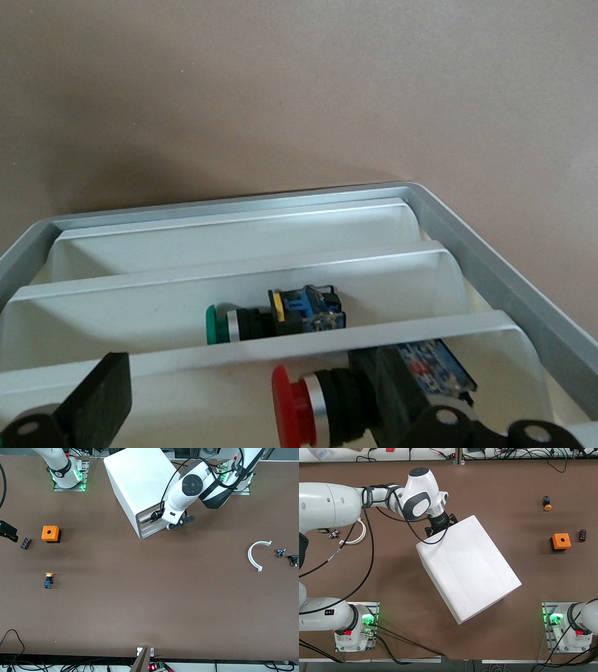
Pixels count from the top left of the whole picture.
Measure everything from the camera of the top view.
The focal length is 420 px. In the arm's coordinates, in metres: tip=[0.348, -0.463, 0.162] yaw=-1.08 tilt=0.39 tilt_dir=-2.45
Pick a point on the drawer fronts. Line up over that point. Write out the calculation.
Drawer fronts: pixel (257, 349)
Spot straight below the gripper: (249, 183)
Error right in the picture: about 0.001 m
Error up in the picture: about -0.009 m
Picture right, in the arm's axes = (cos(yaw), sin(yaw)) = (cos(-1.08), sin(-1.08)) = (0.471, -0.882)
Picture up, in the arm's axes = (-sin(yaw), cos(yaw)) = (0.882, 0.471)
Move = error right * picture right + error up * picture up = 0.001 * (0.471, -0.882) + (-0.009) * (0.882, 0.471) = (-0.007, -0.005) m
Target = tip + move = (0.348, -0.463) + (-0.007, -0.005) = (0.341, -0.468) m
Distance to move = sqrt((-0.007)^2 + (-0.005)^2) = 0.009 m
Lined up before moving (within 0.02 m)? 0.009 < 0.02, so yes
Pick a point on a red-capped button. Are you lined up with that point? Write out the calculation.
Red-capped button: pixel (308, 407)
Spot straight below the gripper: (249, 183)
Error right in the picture: about 0.019 m
Error up in the picture: about -0.016 m
Picture right, in the arm's axes = (cos(yaw), sin(yaw)) = (cos(-1.08), sin(-1.08)) = (0.471, -0.882)
Picture up, in the arm's axes = (-sin(yaw), cos(yaw)) = (0.882, 0.471)
Move = error right * picture right + error up * picture up = 0.019 * (0.471, -0.882) + (-0.016) * (0.882, 0.471) = (-0.005, -0.024) m
Target = tip + move = (0.348, -0.463) + (-0.005, -0.024) = (0.343, -0.487) m
Distance to move = sqrt((-0.005)^2 + (-0.024)^2) = 0.025 m
Lined up (within 0.02 m)? 0.025 >= 0.02, so no
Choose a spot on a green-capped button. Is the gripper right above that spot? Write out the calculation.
Green-capped button: pixel (241, 323)
Spot straight below the gripper: (249, 183)
Error right in the picture: about -0.007 m
Error up in the picture: about -0.029 m
Picture right, in the arm's axes = (cos(yaw), sin(yaw)) = (cos(-1.08), sin(-1.08)) = (0.471, -0.882)
Picture up, in the arm's axes = (-sin(yaw), cos(yaw)) = (0.882, 0.471)
Move = error right * picture right + error up * picture up = -0.007 * (0.471, -0.882) + (-0.029) * (0.882, 0.471) = (-0.029, -0.007) m
Target = tip + move = (0.348, -0.463) + (-0.029, -0.007) = (0.319, -0.470) m
Distance to move = sqrt((-0.029)^2 + (-0.007)^2) = 0.030 m
Lined up (within 0.02 m)? 0.030 >= 0.02, so no
